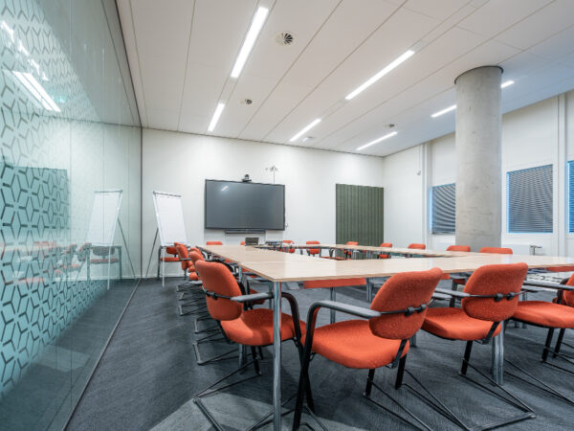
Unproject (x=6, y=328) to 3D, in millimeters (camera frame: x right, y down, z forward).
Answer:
(-903, 364, 935)

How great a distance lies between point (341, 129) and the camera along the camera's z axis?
6660 mm

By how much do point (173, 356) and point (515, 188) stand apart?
22.2 feet

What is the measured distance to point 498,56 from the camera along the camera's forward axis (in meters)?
3.90

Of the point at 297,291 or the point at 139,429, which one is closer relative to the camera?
the point at 139,429

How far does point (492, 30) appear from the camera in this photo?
3398 mm

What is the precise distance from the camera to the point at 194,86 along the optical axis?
15.5ft

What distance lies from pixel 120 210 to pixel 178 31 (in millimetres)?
2223

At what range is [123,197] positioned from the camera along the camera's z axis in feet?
11.5

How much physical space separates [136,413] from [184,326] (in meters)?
1.50

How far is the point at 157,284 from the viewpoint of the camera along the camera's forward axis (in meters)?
5.52

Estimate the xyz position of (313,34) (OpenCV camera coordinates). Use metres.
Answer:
(0.32, -2.18, 3.49)

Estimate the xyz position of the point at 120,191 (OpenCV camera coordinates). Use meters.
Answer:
(-1.83, -0.27, 3.19)

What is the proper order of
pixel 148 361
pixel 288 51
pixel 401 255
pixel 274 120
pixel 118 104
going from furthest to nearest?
pixel 274 120
pixel 401 255
pixel 288 51
pixel 118 104
pixel 148 361

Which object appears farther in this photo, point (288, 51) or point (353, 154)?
point (353, 154)

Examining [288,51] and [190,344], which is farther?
[288,51]

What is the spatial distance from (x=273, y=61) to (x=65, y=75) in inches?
119

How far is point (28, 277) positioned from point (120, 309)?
254 cm

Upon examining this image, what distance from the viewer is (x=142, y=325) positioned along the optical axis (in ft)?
10.2

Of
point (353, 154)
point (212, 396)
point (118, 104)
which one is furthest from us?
point (353, 154)

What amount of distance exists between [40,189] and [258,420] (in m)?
1.51

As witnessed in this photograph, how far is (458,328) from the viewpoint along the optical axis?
5.23 ft

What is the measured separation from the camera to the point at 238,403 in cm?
168
